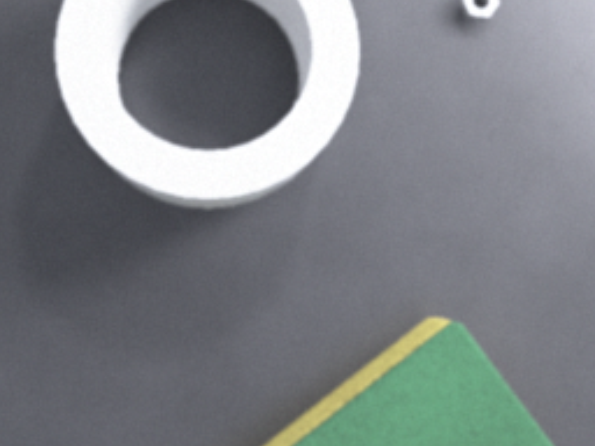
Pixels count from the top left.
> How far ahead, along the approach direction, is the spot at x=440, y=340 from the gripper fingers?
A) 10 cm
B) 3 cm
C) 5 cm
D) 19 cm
D) 19 cm
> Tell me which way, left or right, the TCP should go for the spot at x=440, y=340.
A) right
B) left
A) right
